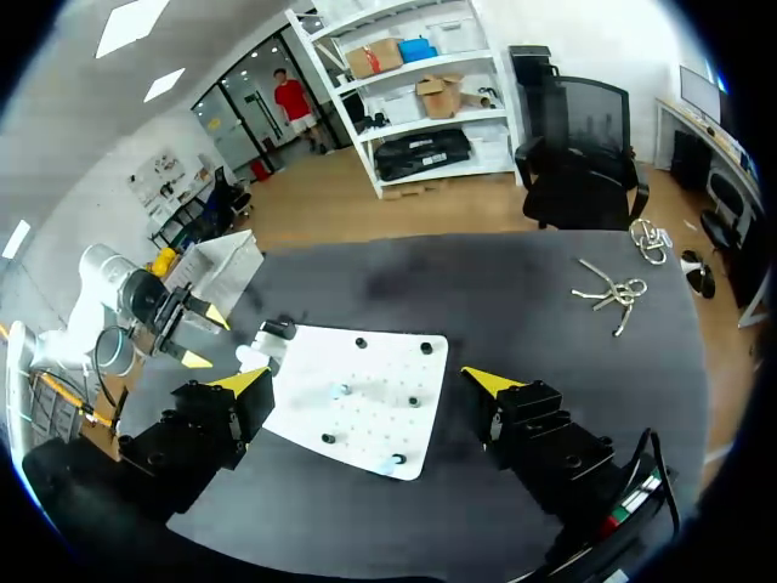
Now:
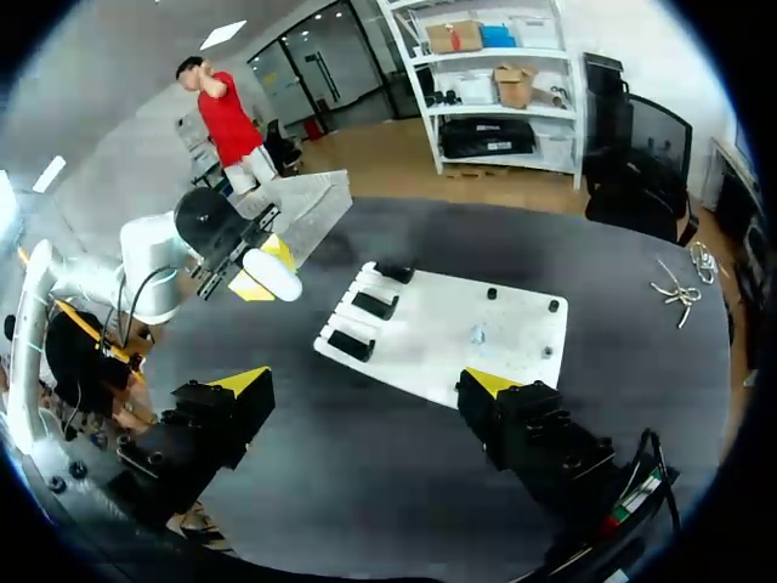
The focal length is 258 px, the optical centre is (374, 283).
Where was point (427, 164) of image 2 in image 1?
[368, 190]
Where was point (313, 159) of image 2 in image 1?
[262, 201]
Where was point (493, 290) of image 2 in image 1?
[360, 339]
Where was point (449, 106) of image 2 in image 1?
[379, 129]
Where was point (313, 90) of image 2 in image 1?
[256, 131]
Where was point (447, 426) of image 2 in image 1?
[324, 472]
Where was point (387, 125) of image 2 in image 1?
[330, 156]
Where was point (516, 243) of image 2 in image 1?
[398, 279]
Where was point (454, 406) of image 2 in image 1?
[326, 454]
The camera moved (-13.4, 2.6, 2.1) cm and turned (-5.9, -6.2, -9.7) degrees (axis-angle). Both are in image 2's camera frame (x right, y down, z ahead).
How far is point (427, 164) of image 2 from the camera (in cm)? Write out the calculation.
Match in image 1: (368, 190)
Lens distortion: too large to triangulate
Depth by eye ≈ 212.4 cm
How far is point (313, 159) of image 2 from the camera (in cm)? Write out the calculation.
Match in image 1: (262, 201)
Lens distortion: too large to triangulate
Depth by eye ≈ 334.4 cm
